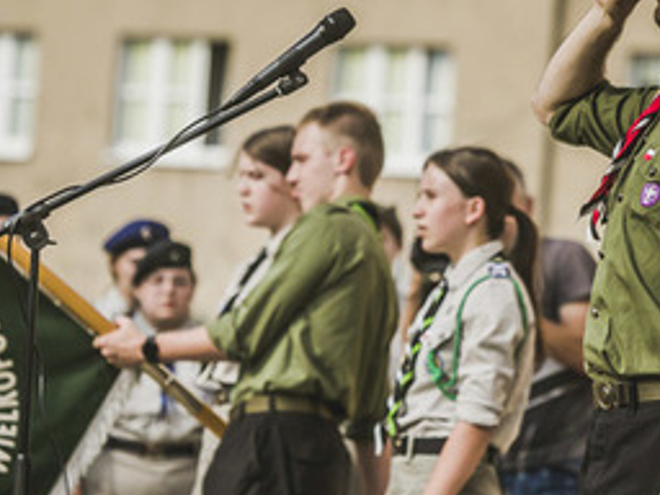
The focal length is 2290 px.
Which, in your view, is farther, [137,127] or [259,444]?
[137,127]

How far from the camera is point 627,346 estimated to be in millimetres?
4791

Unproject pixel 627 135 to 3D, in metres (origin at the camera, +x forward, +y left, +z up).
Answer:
(4.98, -0.65, 0.24)

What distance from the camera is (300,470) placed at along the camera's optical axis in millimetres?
6309

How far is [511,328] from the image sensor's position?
20.4 feet

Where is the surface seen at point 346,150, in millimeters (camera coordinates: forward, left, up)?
(6735, -49, 284)

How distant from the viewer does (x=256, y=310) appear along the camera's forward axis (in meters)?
6.31

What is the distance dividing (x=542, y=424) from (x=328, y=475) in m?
2.01

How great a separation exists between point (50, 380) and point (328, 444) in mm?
1184

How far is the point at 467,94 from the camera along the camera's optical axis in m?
26.9

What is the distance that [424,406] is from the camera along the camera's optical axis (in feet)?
20.7

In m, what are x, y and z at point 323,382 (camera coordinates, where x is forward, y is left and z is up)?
(6.32, 0.02, -0.37)

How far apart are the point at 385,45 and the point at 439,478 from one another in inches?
853

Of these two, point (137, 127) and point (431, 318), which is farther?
point (137, 127)

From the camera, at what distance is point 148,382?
8.29 metres

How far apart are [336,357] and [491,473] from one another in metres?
0.54

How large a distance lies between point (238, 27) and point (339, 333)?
71.9ft

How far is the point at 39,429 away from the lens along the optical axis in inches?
281

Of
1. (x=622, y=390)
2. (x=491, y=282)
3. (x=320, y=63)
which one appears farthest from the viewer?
(x=320, y=63)

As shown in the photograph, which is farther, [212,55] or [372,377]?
[212,55]

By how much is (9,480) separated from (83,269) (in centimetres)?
2196

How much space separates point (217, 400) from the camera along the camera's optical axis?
759 cm

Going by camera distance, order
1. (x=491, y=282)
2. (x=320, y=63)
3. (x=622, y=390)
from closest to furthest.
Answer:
(x=622, y=390) < (x=491, y=282) < (x=320, y=63)
